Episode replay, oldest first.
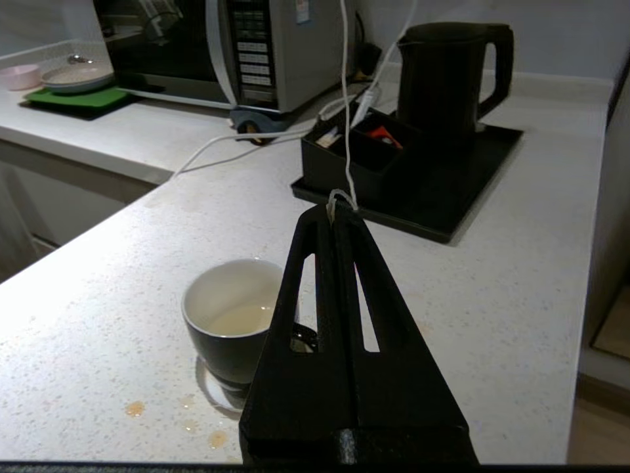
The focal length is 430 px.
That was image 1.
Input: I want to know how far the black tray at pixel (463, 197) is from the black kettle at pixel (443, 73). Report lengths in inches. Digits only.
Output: 7.5
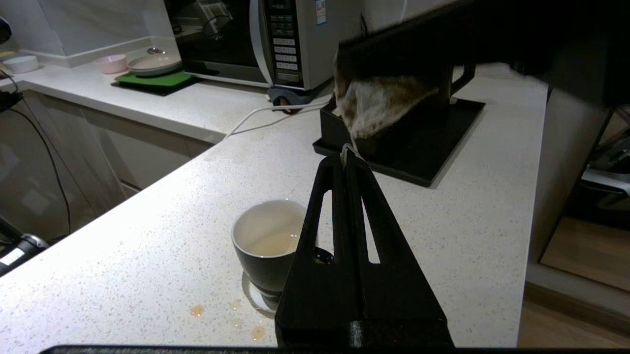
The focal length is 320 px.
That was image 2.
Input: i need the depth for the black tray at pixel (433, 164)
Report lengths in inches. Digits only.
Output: 22.3
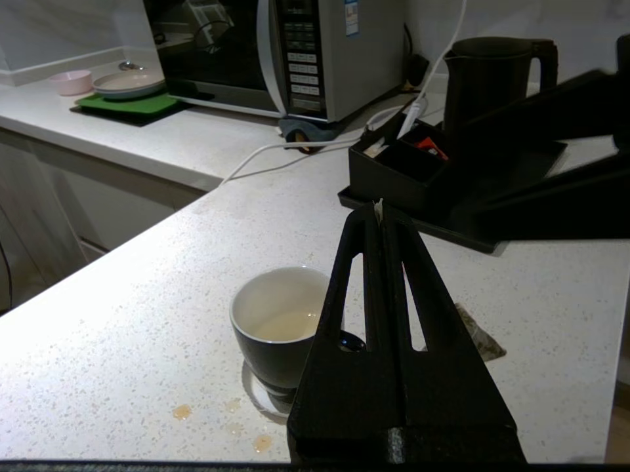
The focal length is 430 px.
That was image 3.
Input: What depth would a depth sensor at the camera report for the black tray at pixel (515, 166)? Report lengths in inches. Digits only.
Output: 27.0
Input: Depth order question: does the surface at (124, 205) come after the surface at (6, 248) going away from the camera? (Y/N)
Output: N
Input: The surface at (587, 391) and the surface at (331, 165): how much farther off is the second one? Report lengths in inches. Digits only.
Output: 16.4
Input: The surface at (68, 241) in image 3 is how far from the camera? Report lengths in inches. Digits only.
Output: 59.4
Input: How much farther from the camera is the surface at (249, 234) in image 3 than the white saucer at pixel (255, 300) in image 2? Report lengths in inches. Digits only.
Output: 9.2
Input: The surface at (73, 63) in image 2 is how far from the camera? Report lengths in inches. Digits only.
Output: 59.2
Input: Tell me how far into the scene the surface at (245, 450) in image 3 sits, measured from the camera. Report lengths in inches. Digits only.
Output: 13.9
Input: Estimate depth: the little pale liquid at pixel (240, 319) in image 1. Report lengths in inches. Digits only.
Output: 15.9
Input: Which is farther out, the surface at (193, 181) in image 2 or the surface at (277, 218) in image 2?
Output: surface at (193, 181) in image 2
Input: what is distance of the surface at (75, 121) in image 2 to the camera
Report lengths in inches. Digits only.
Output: 51.4
